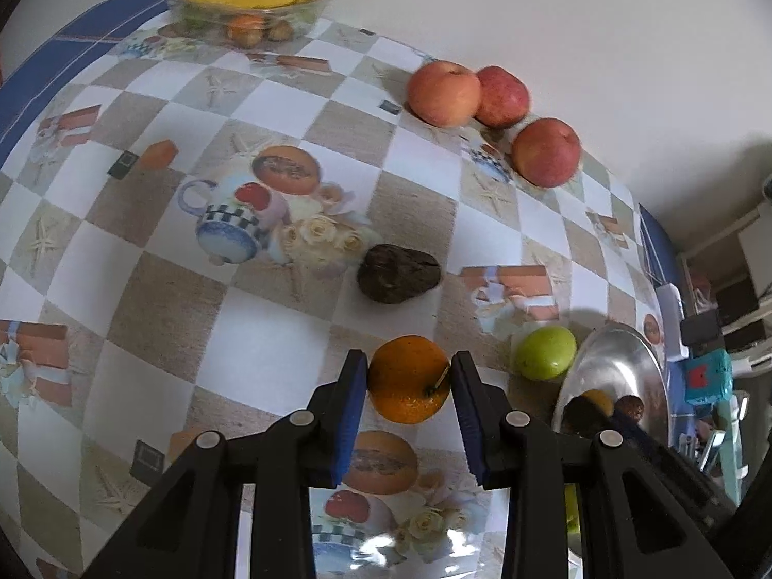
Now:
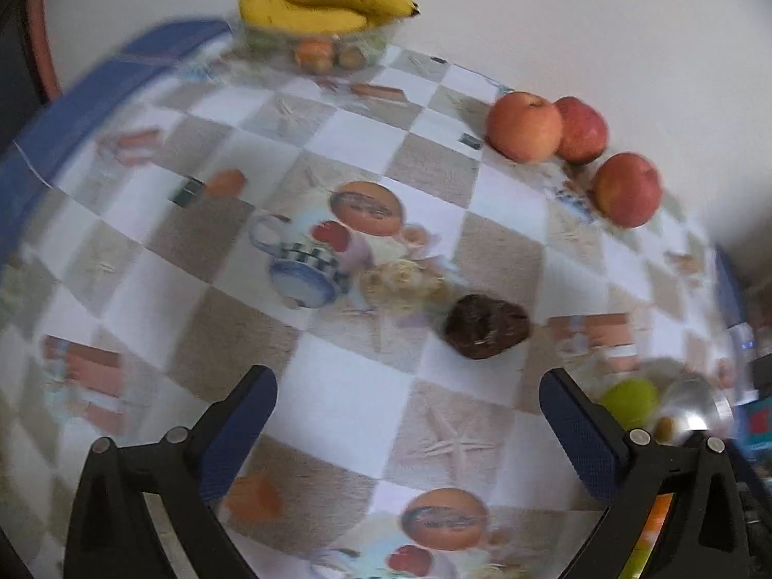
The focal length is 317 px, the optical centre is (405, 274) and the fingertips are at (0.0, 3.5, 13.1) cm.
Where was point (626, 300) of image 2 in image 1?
[543, 253]
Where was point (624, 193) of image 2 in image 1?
[542, 156]
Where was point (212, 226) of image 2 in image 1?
[146, 196]
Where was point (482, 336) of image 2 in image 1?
[391, 281]
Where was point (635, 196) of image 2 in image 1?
[553, 158]
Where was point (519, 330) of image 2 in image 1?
[430, 277]
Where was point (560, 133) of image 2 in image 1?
[479, 99]
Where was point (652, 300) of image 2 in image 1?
[571, 255]
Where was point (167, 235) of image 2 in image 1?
[105, 207]
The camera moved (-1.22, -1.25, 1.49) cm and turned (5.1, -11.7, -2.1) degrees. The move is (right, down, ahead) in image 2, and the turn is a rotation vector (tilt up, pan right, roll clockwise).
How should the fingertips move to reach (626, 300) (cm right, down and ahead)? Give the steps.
In image 1: (543, 253)
Lens distortion: too large to triangulate
Depth by eye ~ 22.4 cm
Right of the camera ~ 19.0 cm
Down from the camera ~ 2.2 cm
Offset = (right, down, depth) - fingertips = (19.0, 2.2, 22.4) - (0.0, 3.5, 13.1) = (19.0, -1.3, 9.3) cm
Would closing now pinch that exact spot? no
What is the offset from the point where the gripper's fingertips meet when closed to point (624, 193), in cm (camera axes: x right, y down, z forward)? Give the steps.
In image 1: (542, 156)
Lens distortion: too large to triangulate
Depth by eye ~ 24.2 cm
Right of the camera ~ 20.9 cm
Down from the camera ~ -7.7 cm
Offset = (right, down, depth) - fingertips = (20.9, -7.7, 24.2) - (0.0, 3.5, 13.1) = (20.9, -11.2, 11.1) cm
Would closing now pinch that exact spot? no
